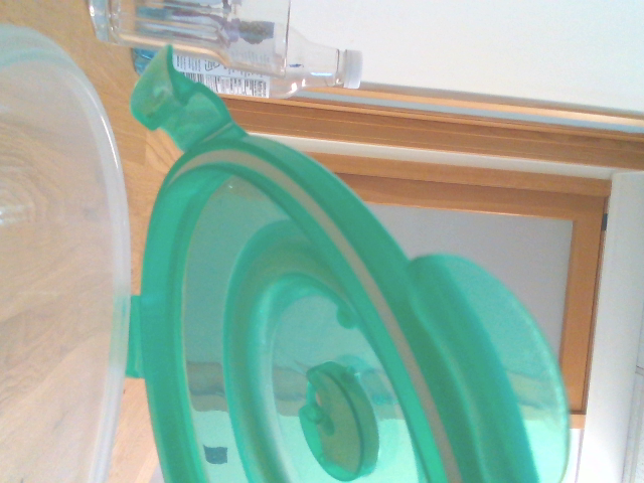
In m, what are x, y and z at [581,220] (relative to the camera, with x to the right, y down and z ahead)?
(1.053, -0.063, 2.514)

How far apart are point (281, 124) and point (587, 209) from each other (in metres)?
1.296

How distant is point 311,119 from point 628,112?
1172mm

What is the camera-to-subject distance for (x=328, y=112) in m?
2.246

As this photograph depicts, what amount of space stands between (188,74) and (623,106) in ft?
3.499

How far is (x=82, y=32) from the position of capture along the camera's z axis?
0.413 meters

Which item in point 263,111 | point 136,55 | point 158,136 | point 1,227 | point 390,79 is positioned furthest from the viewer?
point 263,111

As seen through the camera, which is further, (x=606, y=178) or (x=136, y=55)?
(x=606, y=178)

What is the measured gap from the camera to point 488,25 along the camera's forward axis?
39.51 inches

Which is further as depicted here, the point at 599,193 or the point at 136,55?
the point at 599,193

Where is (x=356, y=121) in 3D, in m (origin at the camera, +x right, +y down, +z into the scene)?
(0.123, -0.424, 2.250)

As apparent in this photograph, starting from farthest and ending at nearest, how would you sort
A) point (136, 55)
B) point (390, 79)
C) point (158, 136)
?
point (390, 79), point (158, 136), point (136, 55)

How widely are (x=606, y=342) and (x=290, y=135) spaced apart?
4.951 ft

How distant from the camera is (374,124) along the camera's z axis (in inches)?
88.69

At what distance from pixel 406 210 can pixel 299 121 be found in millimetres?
595

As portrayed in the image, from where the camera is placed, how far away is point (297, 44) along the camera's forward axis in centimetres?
53.7

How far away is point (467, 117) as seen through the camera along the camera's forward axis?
2.213 m

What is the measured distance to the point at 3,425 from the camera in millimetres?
340

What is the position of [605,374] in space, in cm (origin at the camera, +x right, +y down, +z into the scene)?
(113.8, 56.1, 248.8)

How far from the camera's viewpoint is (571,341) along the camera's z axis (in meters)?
2.552

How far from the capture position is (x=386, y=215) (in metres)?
2.510

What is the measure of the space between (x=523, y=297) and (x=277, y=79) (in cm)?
222.7

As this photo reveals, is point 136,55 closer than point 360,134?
Yes
